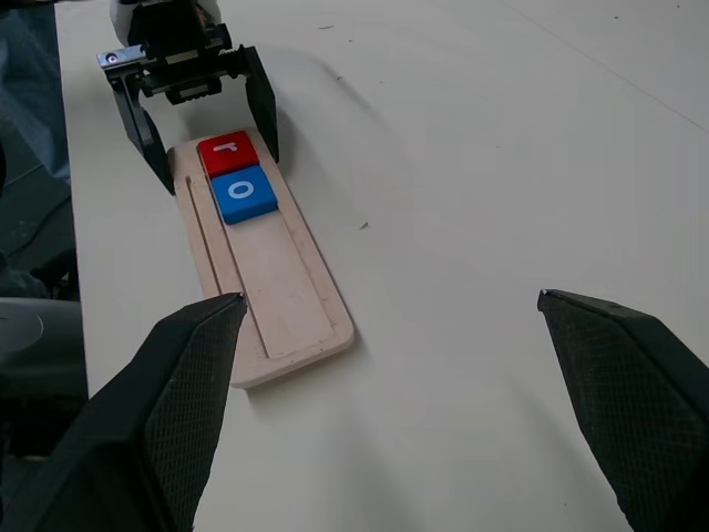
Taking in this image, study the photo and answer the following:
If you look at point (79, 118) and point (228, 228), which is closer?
point (228, 228)

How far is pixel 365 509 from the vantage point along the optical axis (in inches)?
7.13

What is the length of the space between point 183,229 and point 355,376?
14.7 centimetres

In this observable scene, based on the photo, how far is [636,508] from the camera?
6.9 centimetres

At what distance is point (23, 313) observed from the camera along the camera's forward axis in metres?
0.431

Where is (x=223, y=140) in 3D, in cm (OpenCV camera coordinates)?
(-8.4, -8.5, 29.3)

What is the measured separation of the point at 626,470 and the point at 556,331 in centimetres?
3.1

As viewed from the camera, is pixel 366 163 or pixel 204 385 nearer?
pixel 204 385

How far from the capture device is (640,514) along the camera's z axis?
0.222 feet

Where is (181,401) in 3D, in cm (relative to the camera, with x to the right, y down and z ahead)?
(-2.5, 2.0, 6.6)

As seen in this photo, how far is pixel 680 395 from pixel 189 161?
0.292 metres

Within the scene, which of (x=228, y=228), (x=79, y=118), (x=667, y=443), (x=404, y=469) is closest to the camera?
(x=667, y=443)

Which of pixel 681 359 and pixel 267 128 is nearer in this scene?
pixel 681 359

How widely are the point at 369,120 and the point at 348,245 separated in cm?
11.6

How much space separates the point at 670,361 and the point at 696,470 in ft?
0.050

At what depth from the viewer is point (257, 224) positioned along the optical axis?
0.261 m

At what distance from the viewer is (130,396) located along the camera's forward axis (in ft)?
0.197

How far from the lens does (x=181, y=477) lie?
65 millimetres

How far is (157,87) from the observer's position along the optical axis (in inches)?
10.69

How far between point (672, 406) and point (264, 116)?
0.904 ft

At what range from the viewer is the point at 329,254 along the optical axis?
256 millimetres

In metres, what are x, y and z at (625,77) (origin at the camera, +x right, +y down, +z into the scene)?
(0.222, -0.152, 0.346)

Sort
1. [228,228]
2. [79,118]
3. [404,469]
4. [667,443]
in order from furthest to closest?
[79,118] > [228,228] > [404,469] > [667,443]
